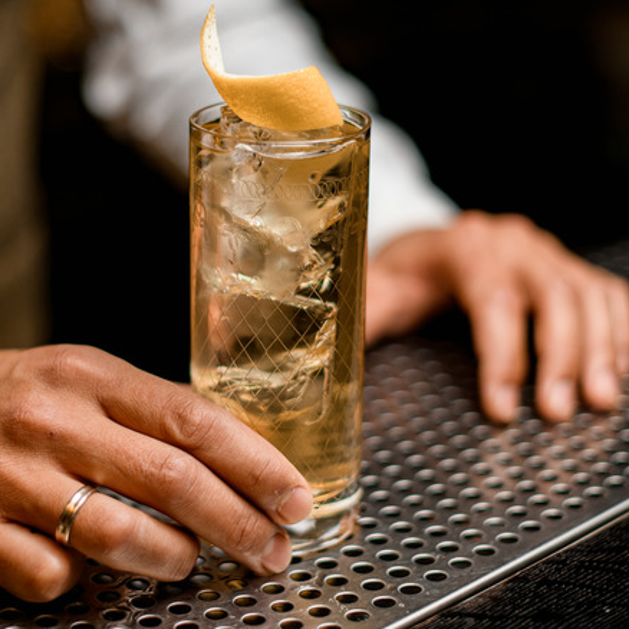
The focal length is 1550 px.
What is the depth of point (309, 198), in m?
0.52
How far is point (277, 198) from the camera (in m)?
0.52
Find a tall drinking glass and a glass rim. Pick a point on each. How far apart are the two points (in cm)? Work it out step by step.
Tall drinking glass: at (285, 295), depth ≈ 52.9 cm
Glass rim: at (345, 111), depth ≈ 55.5 cm
Difference in the image plane ≈ 6.9 cm
Depth difference = 55.5 - 52.9 = 2.6 cm
Straight-line distance = sqrt(difference in the image plane^2 + depth difference^2) = sqrt(6.9^2 + 2.6^2) = 7.4 cm
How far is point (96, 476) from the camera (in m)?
0.52
